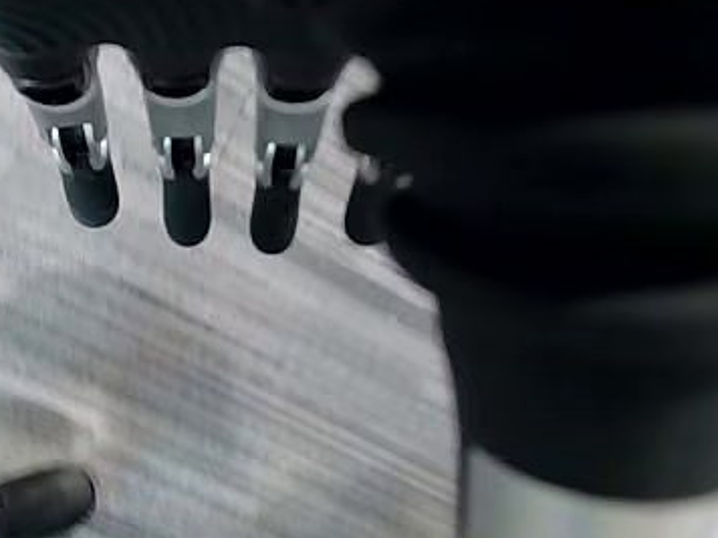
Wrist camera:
range to pixel (388, 341)	707 millimetres.
pixel (589, 210) vs pixel (414, 345) nearer	Pixel (589, 210).
line length pixel (212, 410) to pixel (422, 57)	583 millimetres.
closest between pixel (535, 514) and pixel (212, 410)	Pixel (535, 514).
pixel (589, 210) / pixel (388, 341) distance	660 millimetres.
nearest pick (pixel (422, 57), pixel (99, 458))	Pixel (422, 57).
spatial distance pixel (414, 345) to pixel (99, 458)	360 millimetres.
